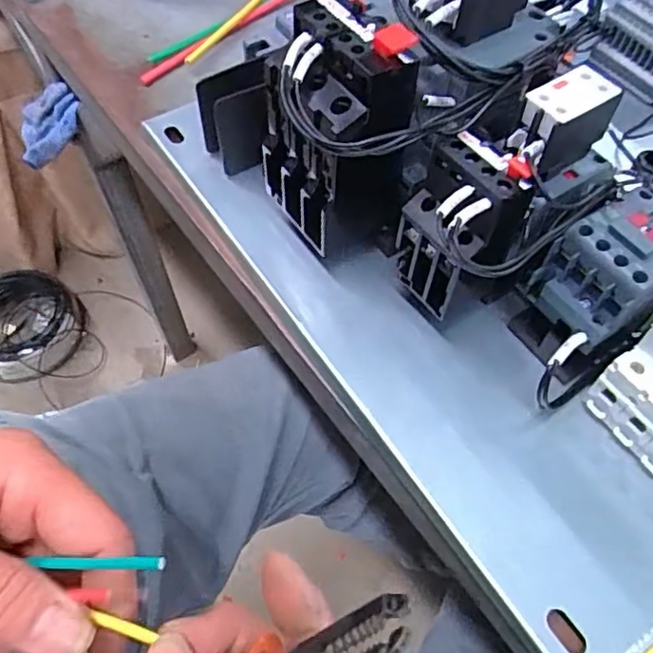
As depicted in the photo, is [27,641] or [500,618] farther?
[500,618]

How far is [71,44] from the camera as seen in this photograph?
501 millimetres

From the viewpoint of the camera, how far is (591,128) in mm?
292

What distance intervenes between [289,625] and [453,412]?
159mm

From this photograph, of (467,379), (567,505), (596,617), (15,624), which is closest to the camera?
(15,624)

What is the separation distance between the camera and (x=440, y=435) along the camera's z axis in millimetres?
315

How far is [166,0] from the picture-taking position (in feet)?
1.767

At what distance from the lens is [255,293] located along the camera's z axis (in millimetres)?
372

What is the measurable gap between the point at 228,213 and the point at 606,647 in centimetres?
30.7

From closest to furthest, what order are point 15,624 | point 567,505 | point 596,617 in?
point 15,624, point 596,617, point 567,505

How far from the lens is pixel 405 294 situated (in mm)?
360

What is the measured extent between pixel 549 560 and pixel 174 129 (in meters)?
0.357

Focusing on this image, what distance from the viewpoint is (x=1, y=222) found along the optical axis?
3.314 ft

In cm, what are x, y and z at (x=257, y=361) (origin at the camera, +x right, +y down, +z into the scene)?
(-6.0, 3.0, 52.6)

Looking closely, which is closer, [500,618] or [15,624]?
[15,624]

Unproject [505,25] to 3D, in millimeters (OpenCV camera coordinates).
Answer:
(91, -153, 309)

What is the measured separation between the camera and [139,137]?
0.438m

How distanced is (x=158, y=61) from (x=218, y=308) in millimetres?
601

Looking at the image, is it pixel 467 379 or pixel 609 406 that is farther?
pixel 467 379

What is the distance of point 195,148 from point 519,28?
219 millimetres

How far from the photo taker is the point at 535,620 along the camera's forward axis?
268mm

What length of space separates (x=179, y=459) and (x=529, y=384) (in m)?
0.260

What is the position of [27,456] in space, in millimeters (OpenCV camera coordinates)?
(-109, 47, 221)
